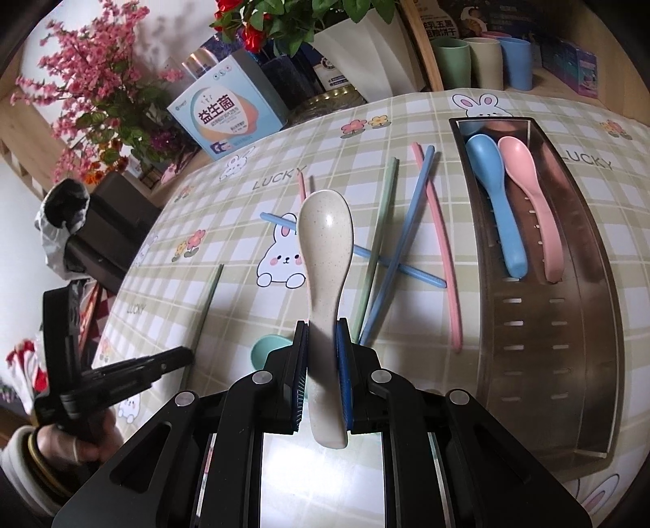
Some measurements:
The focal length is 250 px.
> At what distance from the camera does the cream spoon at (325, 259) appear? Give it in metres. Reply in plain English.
The distance between the lens and the cream spoon at (325, 259) is 0.137 metres.
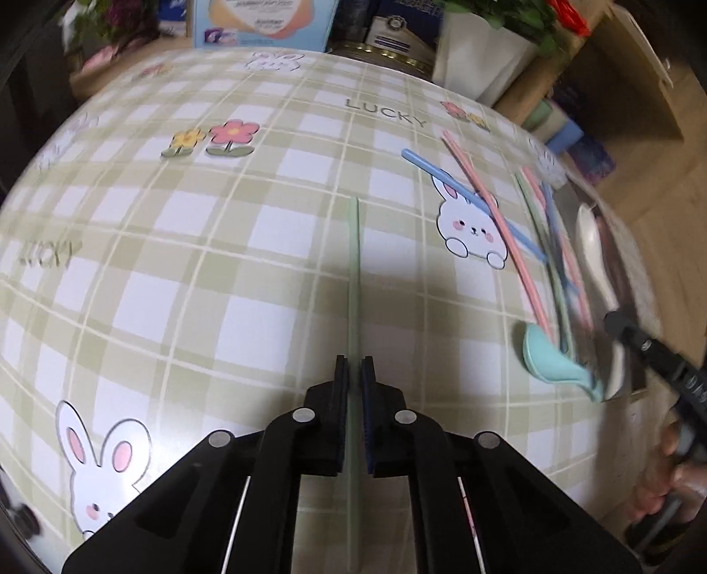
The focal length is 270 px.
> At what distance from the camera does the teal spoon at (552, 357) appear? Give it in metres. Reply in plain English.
The distance between the lens and the teal spoon at (552, 357) is 0.152 metres.
